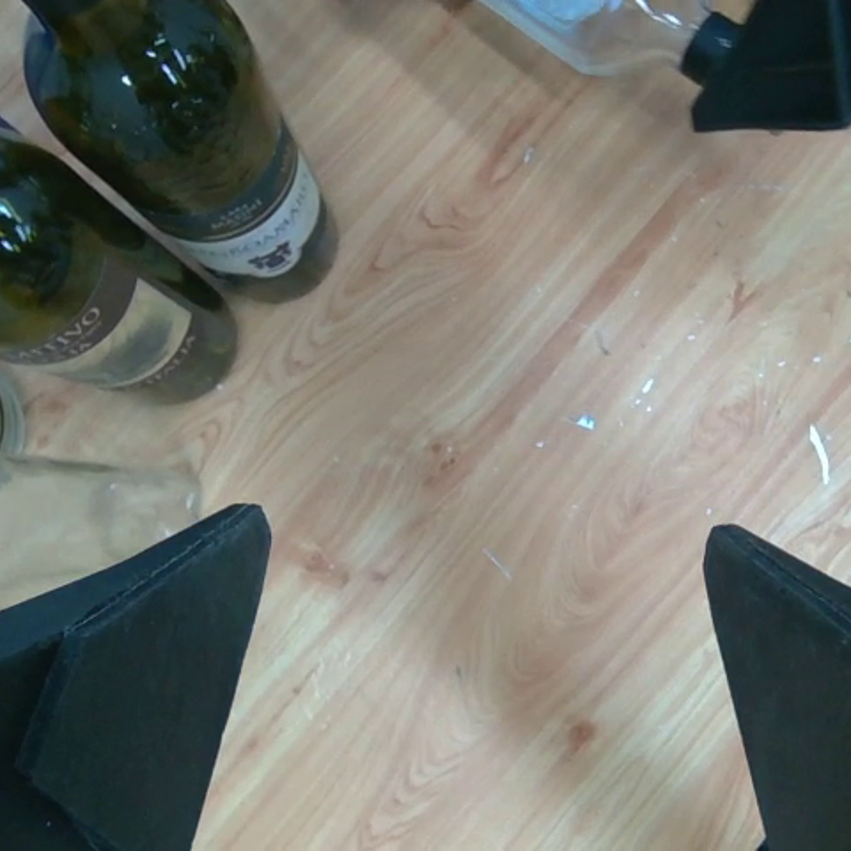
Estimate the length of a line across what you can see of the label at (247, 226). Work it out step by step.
Real size ~ 6.2 cm
Opposite edges: (201, 262), (313, 177)
Size in the image = sqrt((313 - 201)**2 + (262 - 177)**2) = 141 px
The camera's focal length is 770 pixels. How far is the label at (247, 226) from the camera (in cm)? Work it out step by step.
Distance = focal length * real size / size in the image = 770 * 6.2 / 141 = 33.9 cm
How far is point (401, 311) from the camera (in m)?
0.439
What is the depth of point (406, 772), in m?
0.419
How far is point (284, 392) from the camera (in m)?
0.433
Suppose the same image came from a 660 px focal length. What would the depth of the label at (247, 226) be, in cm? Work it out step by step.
Distance = focal length * real size / size in the image = 660 * 6.2 / 141 = 29.0 cm
